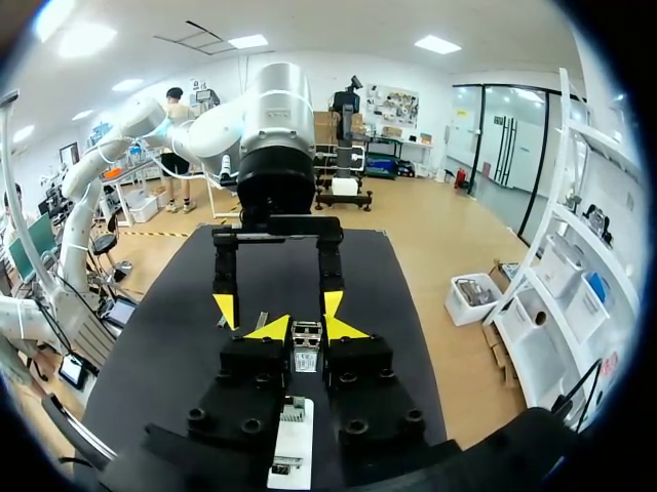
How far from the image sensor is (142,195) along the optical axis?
2.665m

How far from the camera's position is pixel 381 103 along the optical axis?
306.9cm

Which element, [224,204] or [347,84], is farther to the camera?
[347,84]

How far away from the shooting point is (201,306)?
1.420ft

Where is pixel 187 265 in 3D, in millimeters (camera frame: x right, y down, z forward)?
(-367, 79, 547)

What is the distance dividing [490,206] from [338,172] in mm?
2591

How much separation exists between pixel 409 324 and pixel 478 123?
3.800m

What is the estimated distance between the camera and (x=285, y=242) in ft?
2.133

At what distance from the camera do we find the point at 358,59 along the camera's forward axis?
8.629ft

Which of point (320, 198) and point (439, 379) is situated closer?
point (439, 379)

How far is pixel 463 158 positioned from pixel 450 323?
11.113 ft

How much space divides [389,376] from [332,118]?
3288 mm

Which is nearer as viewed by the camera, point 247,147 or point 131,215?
point 247,147

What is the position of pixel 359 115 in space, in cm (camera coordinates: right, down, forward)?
(67.3, -184.6, 281.2)

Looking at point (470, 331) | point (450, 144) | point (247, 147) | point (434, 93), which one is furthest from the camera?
point (450, 144)

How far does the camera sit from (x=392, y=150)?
11.122 feet

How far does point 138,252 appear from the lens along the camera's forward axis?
5.967ft

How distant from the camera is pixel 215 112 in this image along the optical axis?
25.5cm

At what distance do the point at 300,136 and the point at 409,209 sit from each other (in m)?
2.634

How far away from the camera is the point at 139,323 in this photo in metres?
0.357

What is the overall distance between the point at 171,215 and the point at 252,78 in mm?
2599

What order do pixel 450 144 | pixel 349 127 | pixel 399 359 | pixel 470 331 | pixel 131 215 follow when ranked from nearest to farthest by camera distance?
1. pixel 399 359
2. pixel 470 331
3. pixel 349 127
4. pixel 131 215
5. pixel 450 144

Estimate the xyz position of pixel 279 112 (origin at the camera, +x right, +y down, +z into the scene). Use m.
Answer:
(-0.037, -0.136, 0.202)
